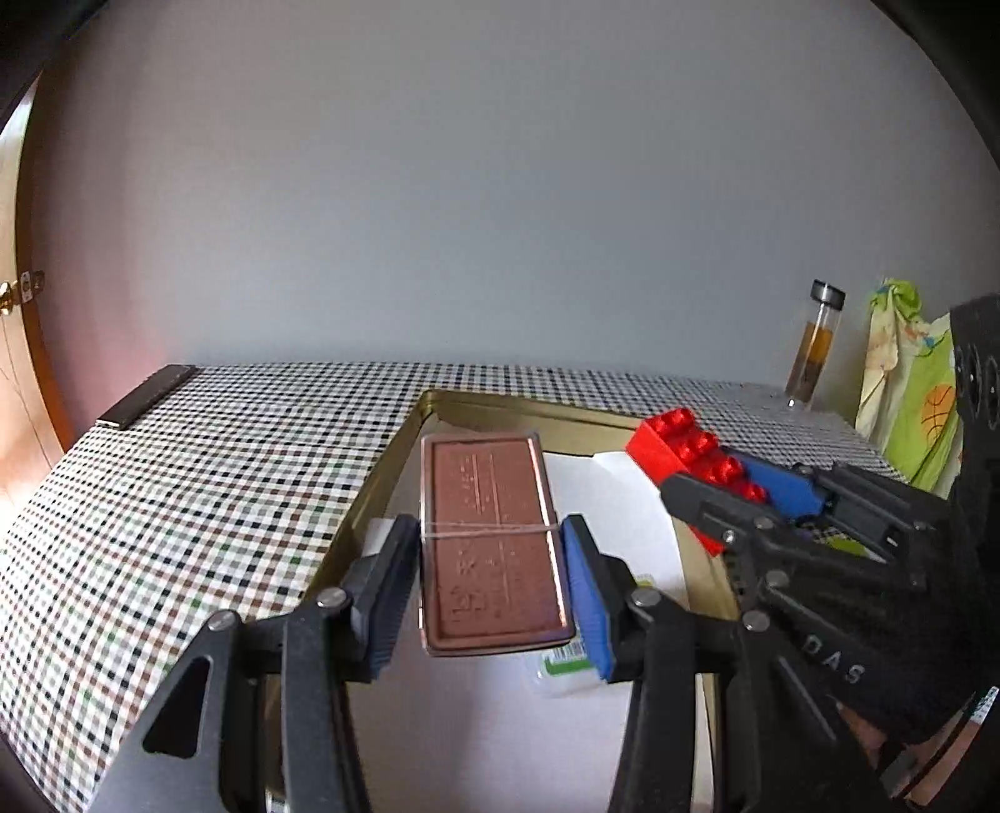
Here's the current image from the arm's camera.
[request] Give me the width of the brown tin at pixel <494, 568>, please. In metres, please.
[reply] 0.041 metres or so.
